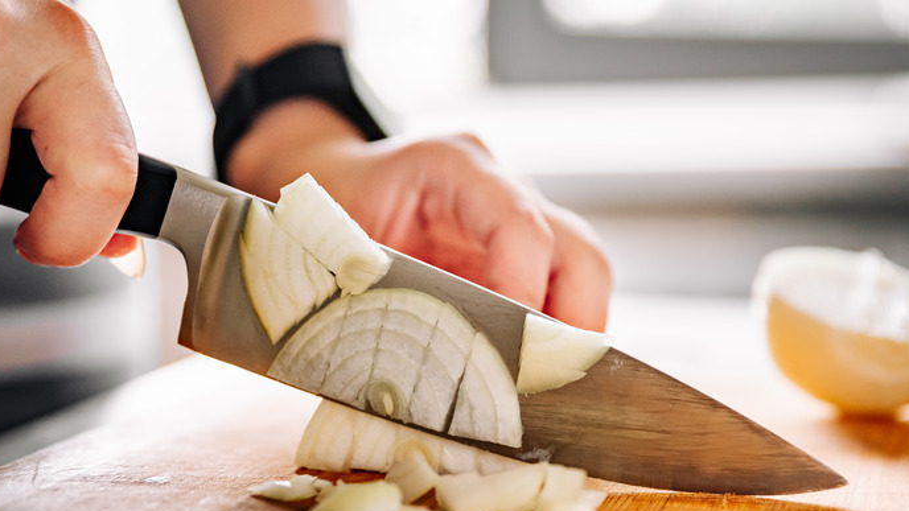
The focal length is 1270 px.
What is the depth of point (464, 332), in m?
0.37
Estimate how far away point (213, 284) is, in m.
0.38
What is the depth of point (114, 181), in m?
0.34
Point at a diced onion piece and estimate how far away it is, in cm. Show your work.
Pixel: (279, 273)
Edge pixels: (250, 204), (299, 320)
Size in the image = √((299 - 250)² + (320 - 204)²) = 126 px
Physical size ≈ 3.7 cm
Depth = focal length × physical size / size in the image = 1270 × 3.7 / 126 = 37.3 cm
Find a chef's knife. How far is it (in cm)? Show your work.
Pixel: (554, 420)
Edge pixels: (5, 176), (831, 486)
Size in the image = √((831 - 5)² + (486 - 176)²) = 882 px
Physical size ≈ 25.9 cm
Depth = focal length × physical size / size in the image = 1270 × 25.9 / 882 = 37.3 cm
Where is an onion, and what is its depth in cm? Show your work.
Pixel: (406, 363)
Edge pixels: (295, 332), (517, 400)
Size in the image = √((517 - 295)² + (400 - 332)²) = 232 px
Physical size ≈ 6.9 cm
Depth = focal length × physical size / size in the image = 1270 × 6.9 / 232 = 37.8 cm
